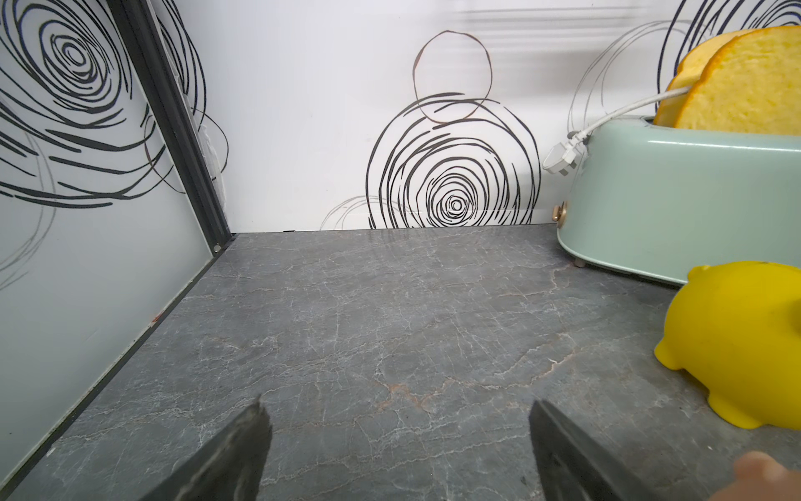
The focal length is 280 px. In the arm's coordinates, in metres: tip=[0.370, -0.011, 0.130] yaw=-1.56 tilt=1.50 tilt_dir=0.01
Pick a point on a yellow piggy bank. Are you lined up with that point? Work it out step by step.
Yellow piggy bank: at (719, 343)
Spot straight below the gripper: below the picture
Gap right in the picture ≈ 0.238 m
Gap up in the picture ≈ 0.089 m
Picture right, in the arm's axes = (cos(yaw), sin(yaw)) = (cos(-1.56), sin(-1.56)) = (0.011, -1.000)
Picture up, in the arm's axes = (-sin(yaw), cos(yaw)) = (1.000, 0.011)
Move = gap right × picture right + gap up × picture up = 0.238 × (0.011, -1.000) + 0.089 × (1.000, 0.011) = (0.092, -0.237) m
New position = tip + move = (0.370, -0.011) + (0.092, -0.237) = (0.462, -0.248) m
Distance to move = √(0.092² + (-0.237)²) = 0.254 m
Lined up (within 0.02 m)? 0.254 ≥ 0.02, so no
